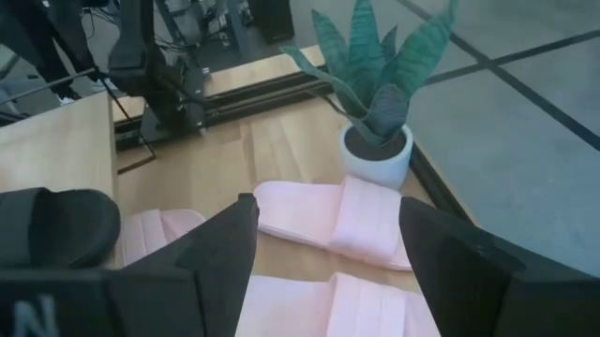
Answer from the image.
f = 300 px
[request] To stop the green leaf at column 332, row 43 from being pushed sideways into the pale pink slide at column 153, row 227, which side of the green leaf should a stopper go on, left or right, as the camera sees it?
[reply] left
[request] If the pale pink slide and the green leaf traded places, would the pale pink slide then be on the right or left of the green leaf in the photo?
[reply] right
